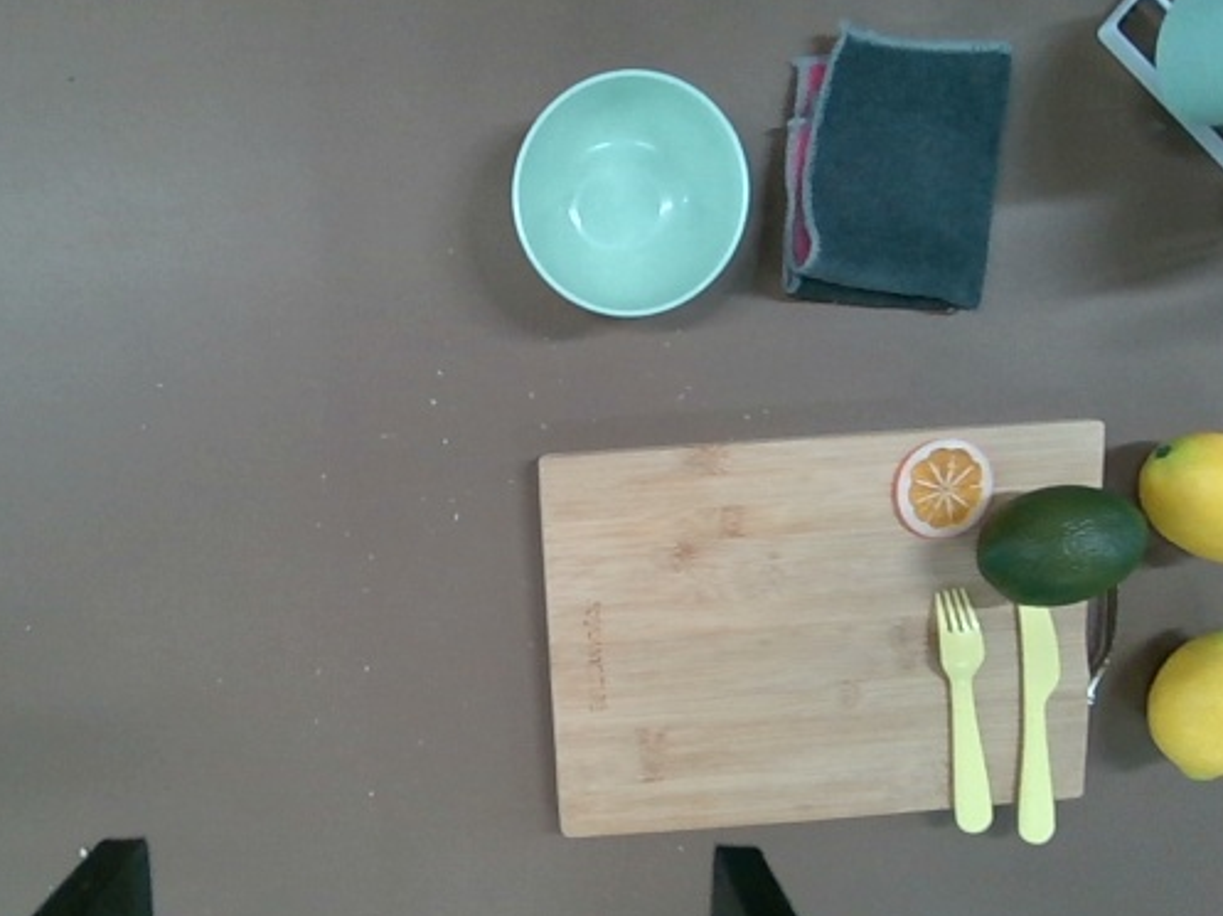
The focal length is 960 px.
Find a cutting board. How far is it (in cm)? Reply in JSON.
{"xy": [818, 626], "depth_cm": 56.4}
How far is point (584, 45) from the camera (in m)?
0.515
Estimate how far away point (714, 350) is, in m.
0.546
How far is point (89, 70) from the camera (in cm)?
51.4
